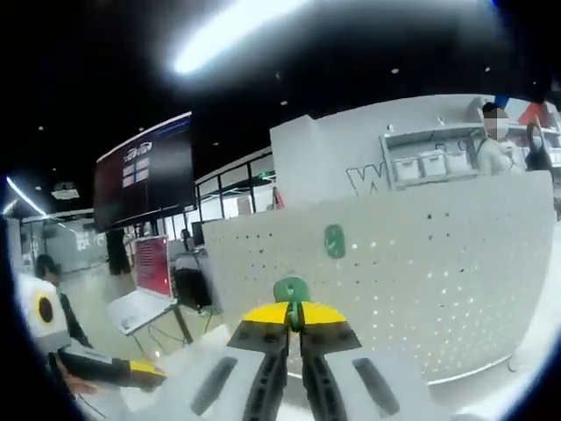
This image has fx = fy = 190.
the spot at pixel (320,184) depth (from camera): 274 centimeters
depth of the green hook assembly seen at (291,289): 12 centimeters
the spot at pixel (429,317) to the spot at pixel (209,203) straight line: 542 centimeters
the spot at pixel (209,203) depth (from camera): 493 centimeters
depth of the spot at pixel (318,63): 168 centimeters
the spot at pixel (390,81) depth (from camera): 184 centimeters
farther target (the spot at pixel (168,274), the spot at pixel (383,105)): the spot at pixel (383,105)
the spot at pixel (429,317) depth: 18 centimeters
